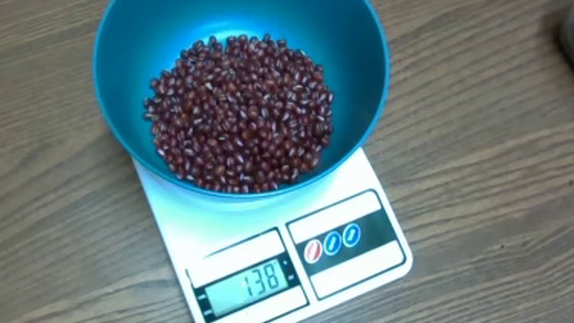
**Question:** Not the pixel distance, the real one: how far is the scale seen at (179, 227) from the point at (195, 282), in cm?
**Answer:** 4

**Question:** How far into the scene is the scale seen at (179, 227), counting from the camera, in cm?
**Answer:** 33

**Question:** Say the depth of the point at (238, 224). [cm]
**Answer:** 33

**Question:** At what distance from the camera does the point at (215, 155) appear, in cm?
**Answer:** 31

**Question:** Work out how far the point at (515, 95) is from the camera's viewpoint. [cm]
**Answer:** 42

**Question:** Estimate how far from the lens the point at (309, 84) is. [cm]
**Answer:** 34

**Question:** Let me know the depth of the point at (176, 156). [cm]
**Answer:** 31

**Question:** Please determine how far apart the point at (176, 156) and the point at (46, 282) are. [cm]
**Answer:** 13

